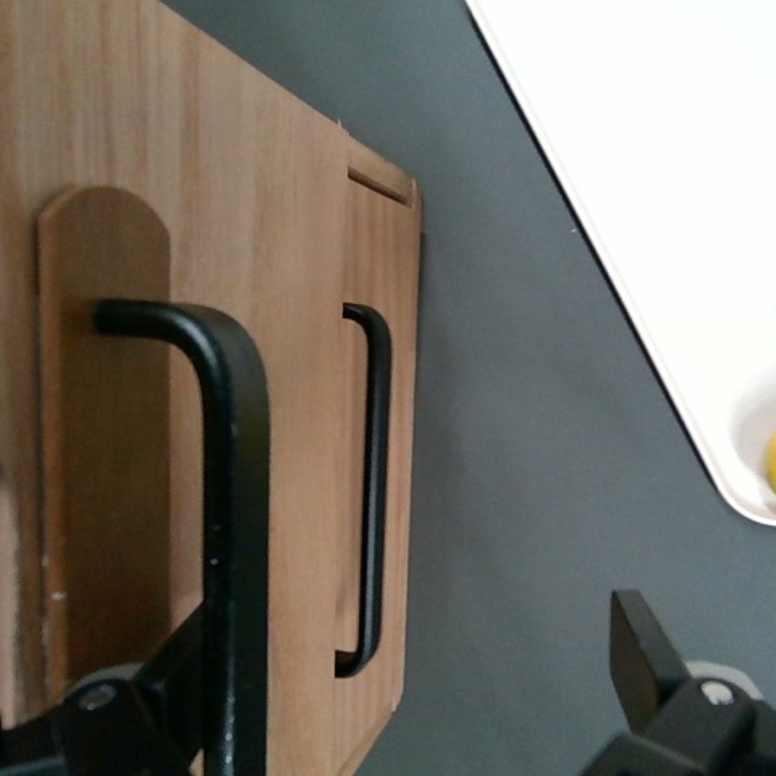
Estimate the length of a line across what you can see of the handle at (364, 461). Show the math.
Real span ~ 16.4 cm
Edges: (360, 672), (368, 306)
Span in pixels = sqrt((368 - 360)**2 + (672 - 306)**2) = 366 px
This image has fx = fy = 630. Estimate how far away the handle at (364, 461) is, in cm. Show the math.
Depth = focal length * real span / span in pixels = 630 * 16.4 / 366 = 28.2 cm
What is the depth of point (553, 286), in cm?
36.8
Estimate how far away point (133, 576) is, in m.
0.140
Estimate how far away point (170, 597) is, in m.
0.152
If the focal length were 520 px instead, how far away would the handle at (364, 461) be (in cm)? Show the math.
Depth = focal length * real span / span in pixels = 520 * 16.4 / 366 = 23.3 cm
